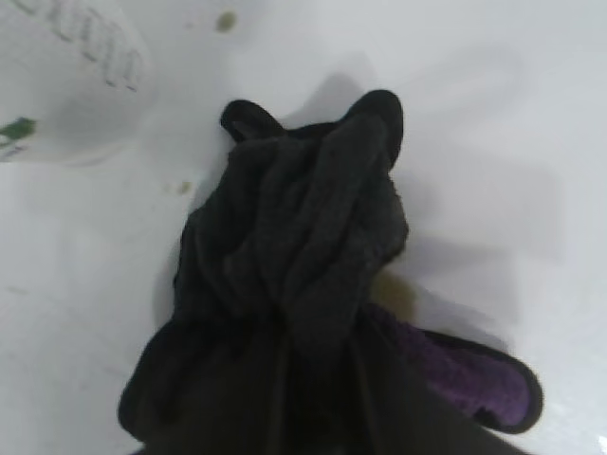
<question>From where this photo was taken, how far away is the spot at pixel [574, 262]? No need to be exact. Write numbers in words.</question>
<answer>Fifteen centimetres.</answer>
<question>How much distance lies between the spot at pixel [574, 262] and the spot at pixel [514, 350], point to point? No need to be exact. Write numbers in words.</question>
<answer>Three centimetres.</answer>
<question>At what distance from the camera does the spot at pixel [513, 425] appear? No need to be exact. Write numbers in words.</question>
<answer>Fourteen centimetres.</answer>
